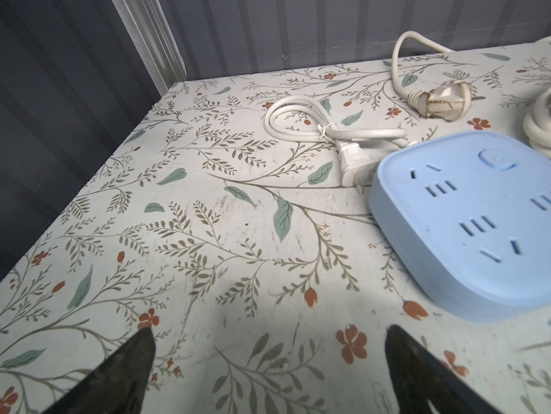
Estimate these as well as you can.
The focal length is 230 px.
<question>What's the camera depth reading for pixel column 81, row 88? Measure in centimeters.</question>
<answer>28.9 cm</answer>
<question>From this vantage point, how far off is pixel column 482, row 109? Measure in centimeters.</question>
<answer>22.3 cm</answer>
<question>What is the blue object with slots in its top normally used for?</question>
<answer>It is normally used to supply electrical power to devices plugged into it.</answer>
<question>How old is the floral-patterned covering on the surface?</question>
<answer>The age of the covering cannot be determined from the photo.</answer>
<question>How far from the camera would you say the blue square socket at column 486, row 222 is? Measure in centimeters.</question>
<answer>11.8 cm</answer>
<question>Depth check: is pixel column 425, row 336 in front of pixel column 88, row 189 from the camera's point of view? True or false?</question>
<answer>true</answer>
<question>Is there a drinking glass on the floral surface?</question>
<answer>No, there is not.</answer>
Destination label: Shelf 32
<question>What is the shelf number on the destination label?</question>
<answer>Shelf 32.</answer>
